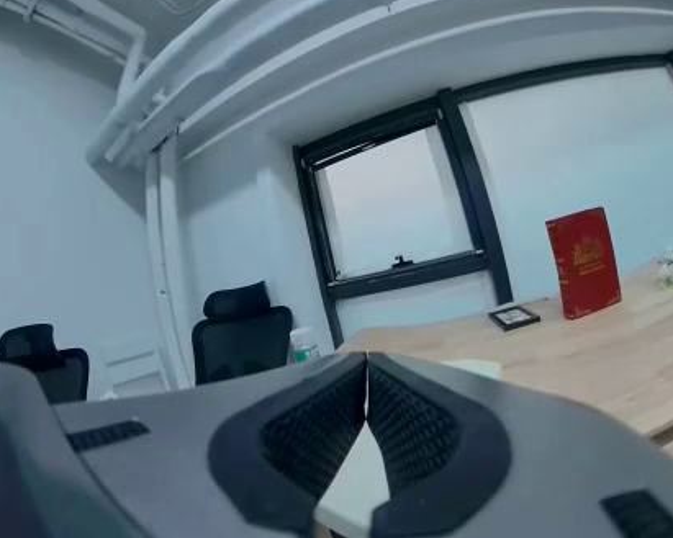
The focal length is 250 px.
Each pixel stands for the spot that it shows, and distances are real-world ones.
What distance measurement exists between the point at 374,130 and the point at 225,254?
3.437 ft

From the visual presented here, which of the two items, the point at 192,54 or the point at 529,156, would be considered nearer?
the point at 192,54

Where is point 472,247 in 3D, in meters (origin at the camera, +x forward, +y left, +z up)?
(1.089, -0.659, 0.089)

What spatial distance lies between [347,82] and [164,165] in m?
1.132

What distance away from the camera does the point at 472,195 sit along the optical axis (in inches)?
39.17

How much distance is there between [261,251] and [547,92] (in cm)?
172.3

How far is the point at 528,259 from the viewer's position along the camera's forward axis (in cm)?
96.5

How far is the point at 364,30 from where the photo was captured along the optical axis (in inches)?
30.21

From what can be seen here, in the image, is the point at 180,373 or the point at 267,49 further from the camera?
the point at 180,373

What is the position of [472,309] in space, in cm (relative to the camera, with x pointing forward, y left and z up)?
(111.5, -66.0, -21.9)

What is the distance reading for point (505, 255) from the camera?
1008 millimetres

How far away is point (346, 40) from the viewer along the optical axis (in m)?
0.816

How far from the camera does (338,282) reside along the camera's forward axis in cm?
135.7

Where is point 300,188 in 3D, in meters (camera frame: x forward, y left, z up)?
(1.360, 0.213, 0.453)

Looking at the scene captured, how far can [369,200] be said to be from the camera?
1.282 meters

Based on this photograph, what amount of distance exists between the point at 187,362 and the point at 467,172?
5.695 feet

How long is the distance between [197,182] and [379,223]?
111.9 cm

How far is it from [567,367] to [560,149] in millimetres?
1133

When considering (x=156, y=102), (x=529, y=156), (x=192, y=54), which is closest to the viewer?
(x=192, y=54)

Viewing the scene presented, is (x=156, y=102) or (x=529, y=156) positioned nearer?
(x=529, y=156)

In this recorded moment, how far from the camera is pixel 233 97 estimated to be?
1063mm

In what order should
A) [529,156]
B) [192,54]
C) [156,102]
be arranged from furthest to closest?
[156,102], [529,156], [192,54]

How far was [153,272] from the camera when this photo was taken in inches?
50.51
